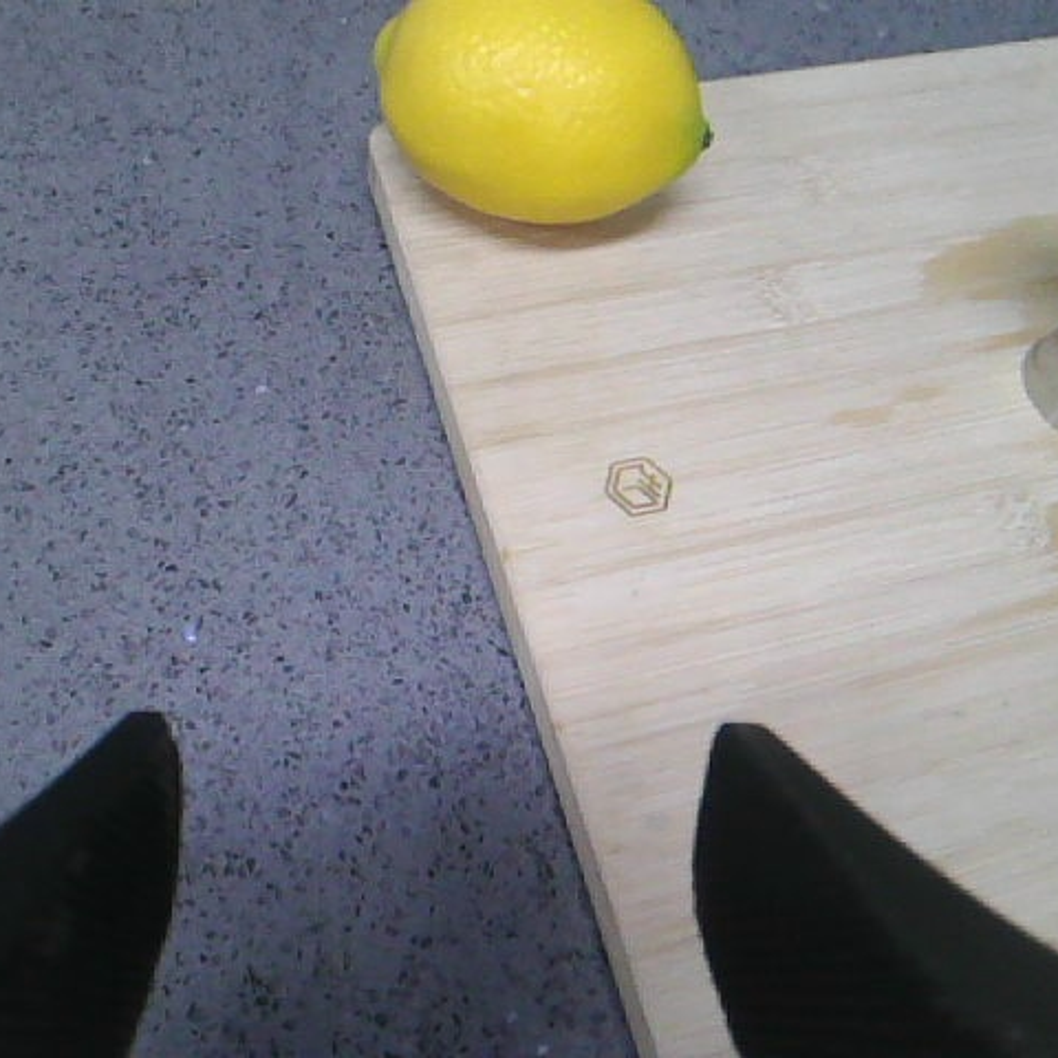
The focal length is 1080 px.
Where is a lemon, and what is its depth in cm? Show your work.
Pixel: (543, 111)
Endpoints: (384, 112), (702, 112)
Size in pixels = 702 - 384 = 318 px
True size ≈ 8.2 cm
Distance = focal length * true size / size in pixels = 1080 * 8.2 / 318 = 27.8 cm
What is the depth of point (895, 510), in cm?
27.6
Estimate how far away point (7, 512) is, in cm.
27.5
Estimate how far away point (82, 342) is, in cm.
30.2
